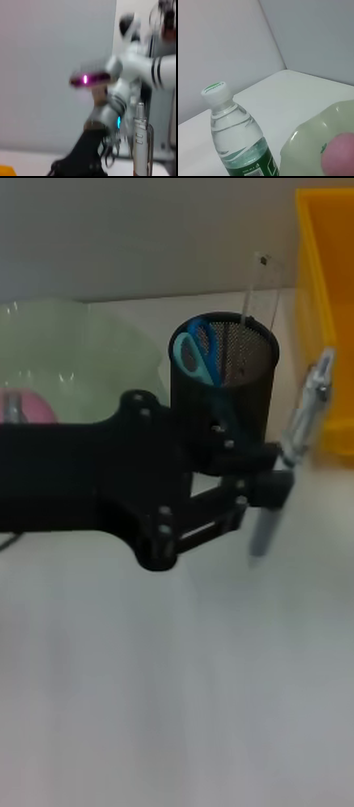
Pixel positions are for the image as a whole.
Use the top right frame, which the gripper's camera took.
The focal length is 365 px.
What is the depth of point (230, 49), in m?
0.89
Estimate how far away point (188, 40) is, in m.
0.84
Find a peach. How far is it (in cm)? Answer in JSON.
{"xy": [345, 158], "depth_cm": 44.5}
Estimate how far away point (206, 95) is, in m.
0.41
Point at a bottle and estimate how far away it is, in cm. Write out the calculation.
Location: (243, 158)
Edge pixels: (220, 159), (264, 137)
Size in the image = √((264 - 220)² + (159 - 137)²) = 49 px
True size ≈ 5.8 cm
Depth = focal length × true size / size in the image = 365 × 5.8 / 49 = 43.2 cm
